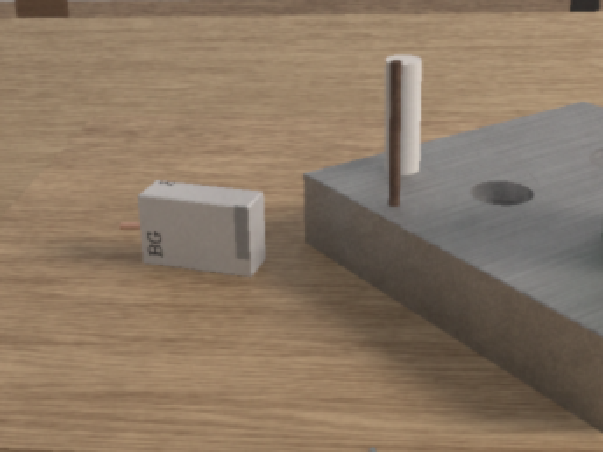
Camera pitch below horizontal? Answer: about 25°
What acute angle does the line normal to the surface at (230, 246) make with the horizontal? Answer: about 0°
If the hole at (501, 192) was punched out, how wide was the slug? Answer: about 3 cm
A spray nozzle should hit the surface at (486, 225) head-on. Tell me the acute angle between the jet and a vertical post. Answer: about 0°
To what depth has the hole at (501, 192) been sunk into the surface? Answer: about 1 cm
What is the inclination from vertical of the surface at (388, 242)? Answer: about 0°
